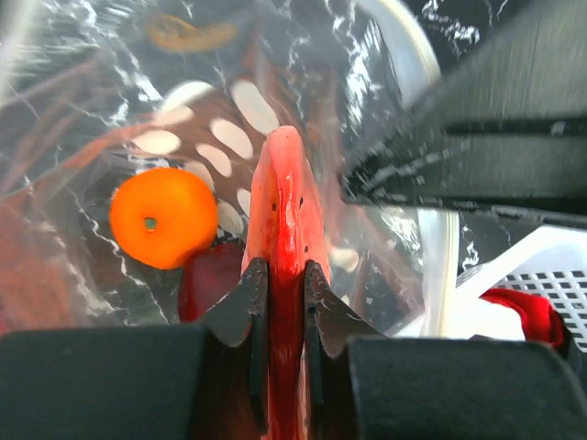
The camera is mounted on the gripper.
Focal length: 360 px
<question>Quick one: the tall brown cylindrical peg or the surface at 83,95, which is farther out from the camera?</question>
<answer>Not in this picture.</answer>
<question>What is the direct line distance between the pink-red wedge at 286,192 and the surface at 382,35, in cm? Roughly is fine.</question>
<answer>30</answer>
